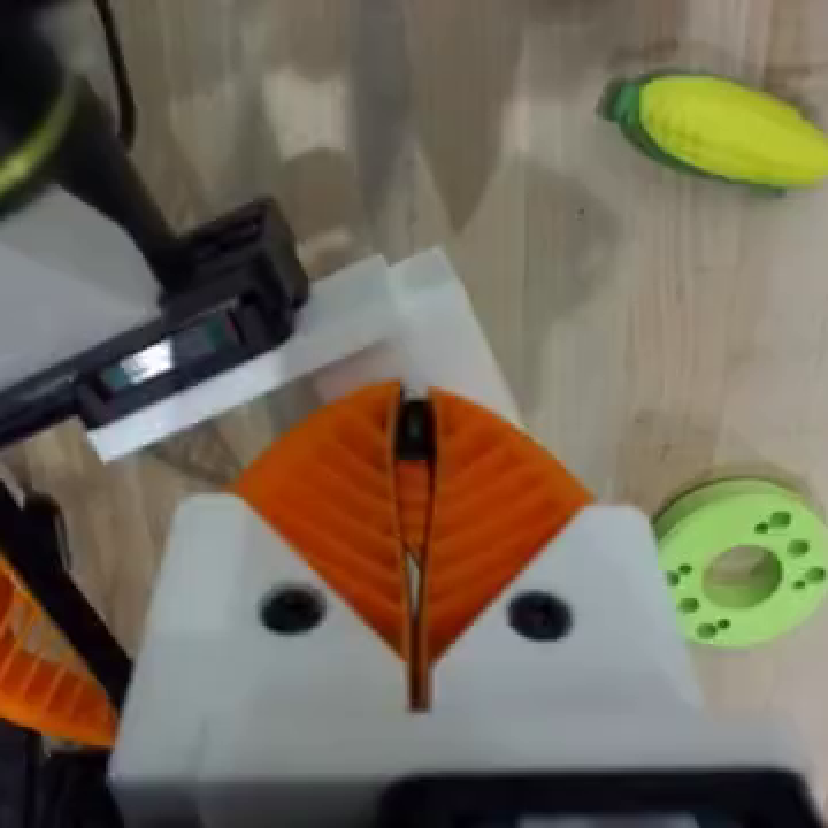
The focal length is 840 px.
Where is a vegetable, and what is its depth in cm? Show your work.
Location: (723, 127)
Opposite edges: (705, 175), (733, 78)
Apparent size = √((733 - 705)² + (175 - 78)²) = 101 px
Actual size ≈ 3.5 cm
Depth = focal length · actual size / apparent size = 840 · 3.5 / 101 = 29.1 cm
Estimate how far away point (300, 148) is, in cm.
34.1
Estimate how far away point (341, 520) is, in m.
0.163
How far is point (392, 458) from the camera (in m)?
0.174
